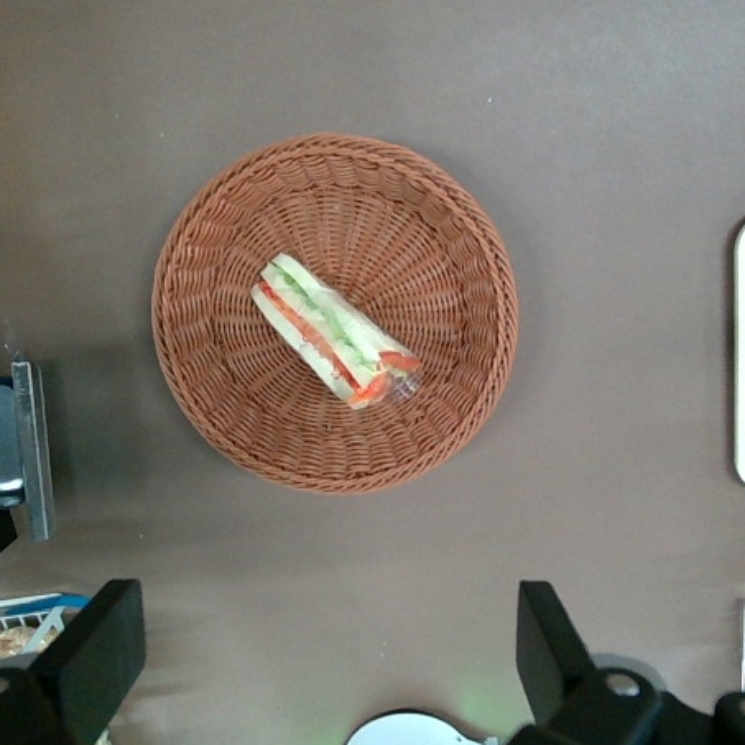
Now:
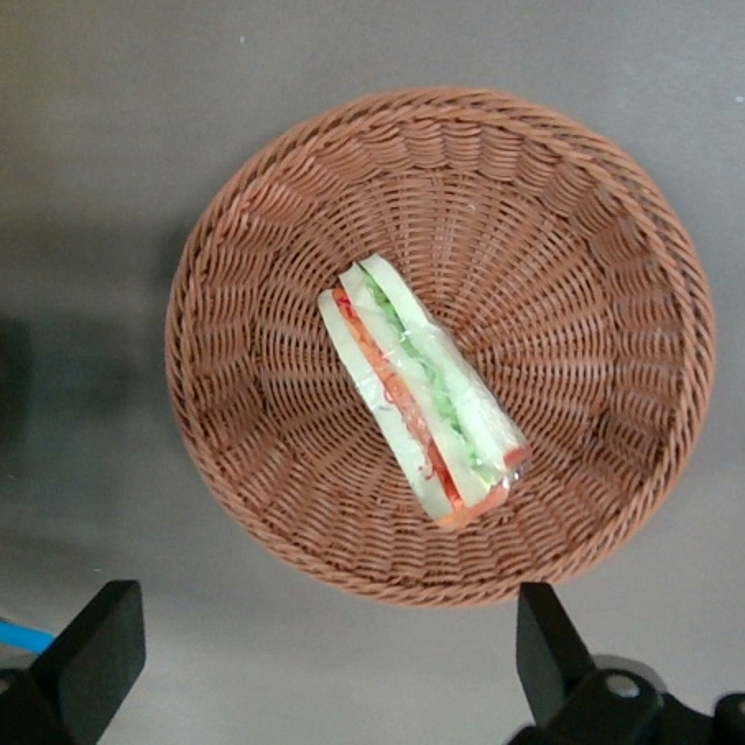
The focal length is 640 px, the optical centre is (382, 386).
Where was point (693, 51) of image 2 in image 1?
[451, 77]
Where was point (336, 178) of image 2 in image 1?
[243, 209]
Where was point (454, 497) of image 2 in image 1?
[355, 386]
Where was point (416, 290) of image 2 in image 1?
[314, 270]
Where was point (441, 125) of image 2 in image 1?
[298, 161]
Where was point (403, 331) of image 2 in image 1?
[306, 296]
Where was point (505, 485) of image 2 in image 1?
[389, 375]
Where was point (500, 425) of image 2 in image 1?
[379, 339]
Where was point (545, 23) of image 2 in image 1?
[353, 81]
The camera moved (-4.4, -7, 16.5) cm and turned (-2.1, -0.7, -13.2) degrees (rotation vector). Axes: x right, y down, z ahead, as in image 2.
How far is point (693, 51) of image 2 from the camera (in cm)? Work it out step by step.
In image 1: (451, 77)
Lens distortion: small
Corrected for the turn = (451, 77) rotated by (2.1, 0.7, 13.2) degrees = (533, 73)
Shift in x = 533 − 693 = -160 px
Pixels from centre = 533 − 382 = 151 px
Depth = (focal length × move right − pixels from centre × move ahead) ÷ shift = (640 × (-4.4) − 151 × 16.5) ÷ (-160) = (-2816 − 2491.5) ÷ (-160) = -5307.5 ÷ (-160) = 33.2 cm
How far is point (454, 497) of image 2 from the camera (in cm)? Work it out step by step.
In image 1: (355, 386)
Lens distortion: small
Corrected for the turn = (355, 386) rotated by (2.1, 0.7, 13.2) degrees = (366, 357)
Shift in y = 357 − 497 = -140 px
Pixels from centre = 357 − 386 = -29 px
Depth = (focal length × move down − pixels from centre × move ahead) ÷ shift = (640 × (-7) − (-29) × 16.5) ÷ (-140) = (-4480 − (-478.5)) ÷ (-140) = -4001.5 ÷ (-140) = 28.6 cm
